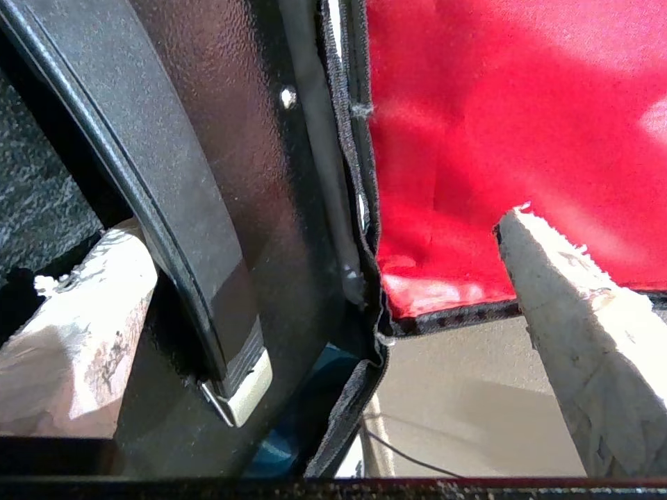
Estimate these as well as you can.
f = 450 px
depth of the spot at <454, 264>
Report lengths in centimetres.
24.7 centimetres.
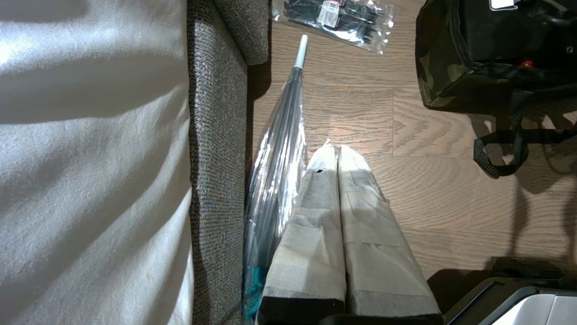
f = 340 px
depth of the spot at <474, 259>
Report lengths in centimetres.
61.9 centimetres.
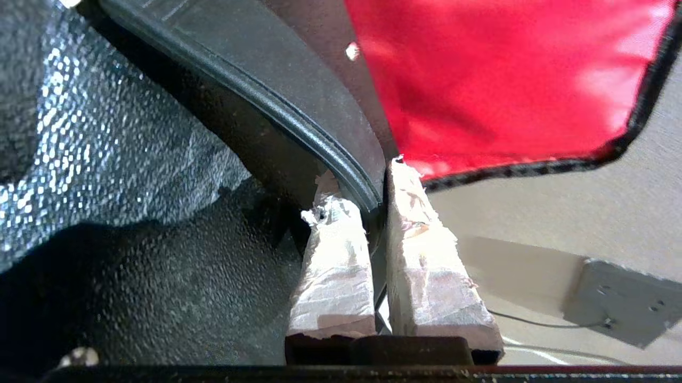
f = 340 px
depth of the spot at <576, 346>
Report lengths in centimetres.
55.8 centimetres.
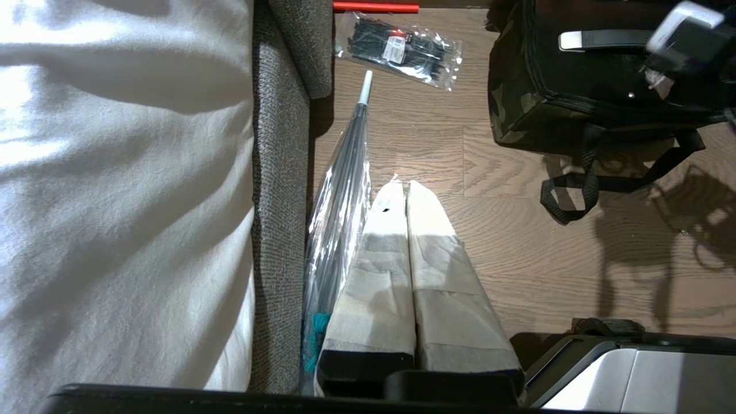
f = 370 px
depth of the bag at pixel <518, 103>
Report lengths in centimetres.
58.6 centimetres.
